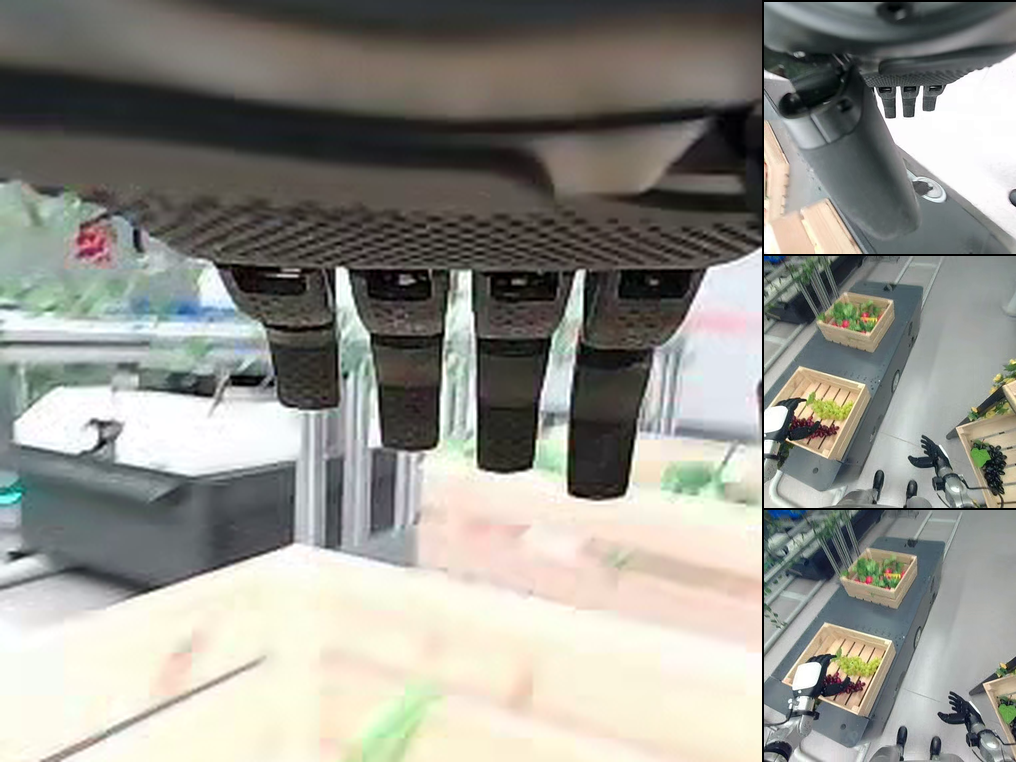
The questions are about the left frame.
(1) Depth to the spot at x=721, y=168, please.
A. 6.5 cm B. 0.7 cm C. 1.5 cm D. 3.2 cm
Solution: A
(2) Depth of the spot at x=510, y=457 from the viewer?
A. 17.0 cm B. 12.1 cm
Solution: A
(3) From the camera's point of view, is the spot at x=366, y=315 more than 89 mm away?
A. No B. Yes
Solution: B
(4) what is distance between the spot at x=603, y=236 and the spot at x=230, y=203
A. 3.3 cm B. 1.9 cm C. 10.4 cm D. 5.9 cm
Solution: A
